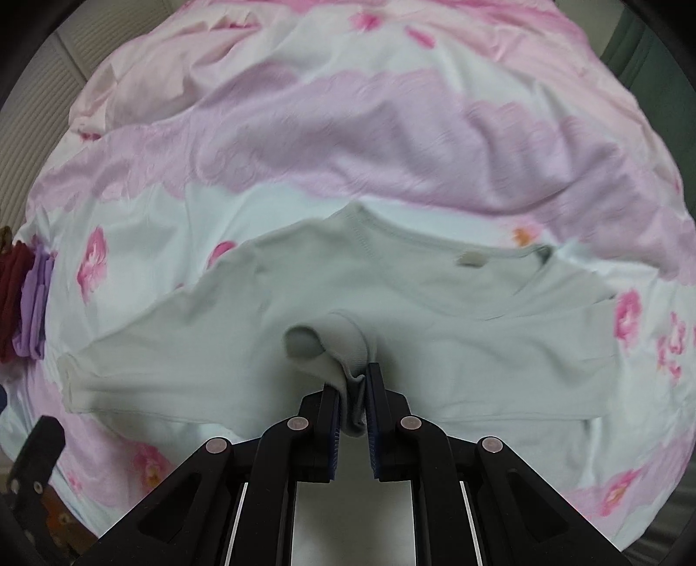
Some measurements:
Say which is more distant from the camera: the point at [431, 99] or the point at [521, 251].
A) the point at [521, 251]
B) the point at [431, 99]
Answer: A
For this image, determine the depth of the point at [390, 144].
A) 6.8 in
B) 13.6 in
Answer: A
Estimate how far the point at [183, 282] lies from the point at [431, 99] in the physical scene.
A) 15.3 in
B) 9.4 in
Answer: B
Is the point at [132, 391] more distant from the camera than 3.1 in?
A) Yes
B) No
Answer: A
